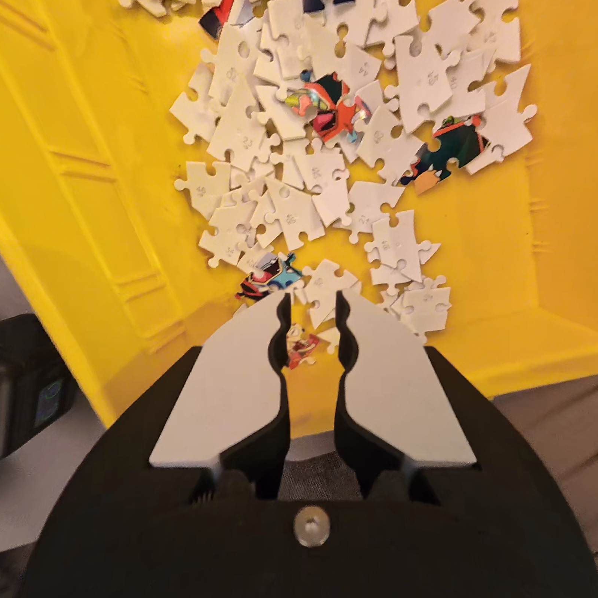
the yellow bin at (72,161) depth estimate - 11.6 centimeters
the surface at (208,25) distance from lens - 15.6 centimeters
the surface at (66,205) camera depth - 10.8 centimeters
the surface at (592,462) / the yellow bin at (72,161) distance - 37.5 centimeters
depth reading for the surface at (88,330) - 10.3 centimeters
